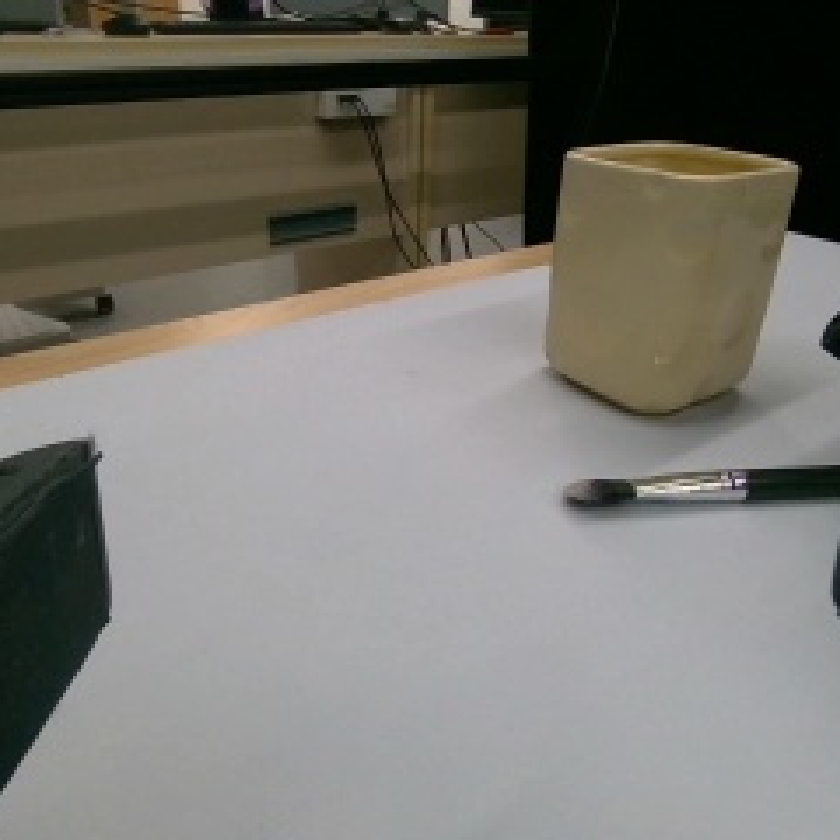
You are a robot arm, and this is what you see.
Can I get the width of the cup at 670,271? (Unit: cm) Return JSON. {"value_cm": 9.7}
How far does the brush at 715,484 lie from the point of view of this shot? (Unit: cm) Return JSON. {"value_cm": 29.2}
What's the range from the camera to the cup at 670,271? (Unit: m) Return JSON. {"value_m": 0.318}
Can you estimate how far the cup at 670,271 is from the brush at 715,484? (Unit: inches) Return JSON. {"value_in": 3.6}
